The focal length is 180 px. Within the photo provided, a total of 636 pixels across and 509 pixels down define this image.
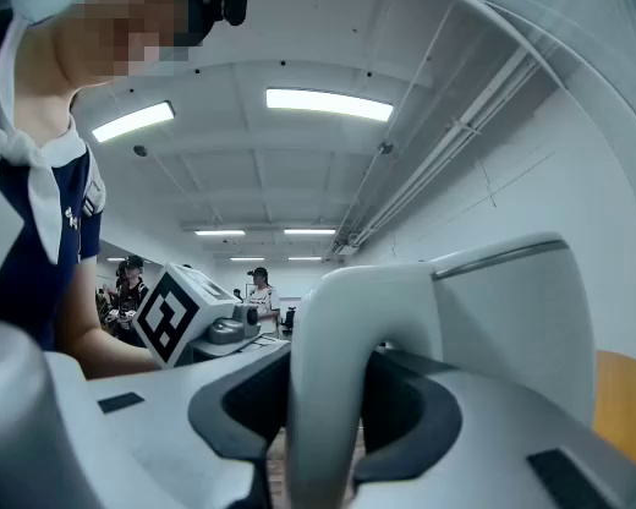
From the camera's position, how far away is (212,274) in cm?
591.8

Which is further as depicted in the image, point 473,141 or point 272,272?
point 272,272

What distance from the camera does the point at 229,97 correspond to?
6.461ft

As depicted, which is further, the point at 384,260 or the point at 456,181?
the point at 384,260

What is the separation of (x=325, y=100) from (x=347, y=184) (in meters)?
2.39

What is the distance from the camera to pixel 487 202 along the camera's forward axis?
1657 mm

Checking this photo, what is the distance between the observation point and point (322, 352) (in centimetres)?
7.2

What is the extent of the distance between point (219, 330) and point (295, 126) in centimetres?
314.2

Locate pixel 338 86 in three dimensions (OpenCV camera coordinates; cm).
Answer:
(23.6, -222.1, 189.9)

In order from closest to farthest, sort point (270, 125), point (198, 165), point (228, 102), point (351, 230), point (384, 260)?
point (228, 102) < point (270, 125) < point (198, 165) < point (384, 260) < point (351, 230)

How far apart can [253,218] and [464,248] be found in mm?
4717

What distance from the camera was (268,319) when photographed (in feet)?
7.47

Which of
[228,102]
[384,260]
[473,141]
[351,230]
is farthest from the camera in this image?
[351,230]

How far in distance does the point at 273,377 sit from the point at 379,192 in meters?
4.24

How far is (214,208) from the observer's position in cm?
430.5

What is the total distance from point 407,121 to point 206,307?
331.1cm

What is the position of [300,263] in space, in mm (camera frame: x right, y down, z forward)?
(-596, 310, 6160)

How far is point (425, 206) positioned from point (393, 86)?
1.97m

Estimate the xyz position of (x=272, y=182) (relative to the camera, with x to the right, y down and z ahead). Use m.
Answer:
(-0.973, -1.492, 3.664)

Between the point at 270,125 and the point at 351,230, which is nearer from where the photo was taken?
the point at 270,125

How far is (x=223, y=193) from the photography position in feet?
12.64

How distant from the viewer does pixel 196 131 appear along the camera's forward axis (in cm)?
237.5

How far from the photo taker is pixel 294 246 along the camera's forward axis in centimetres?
603.9
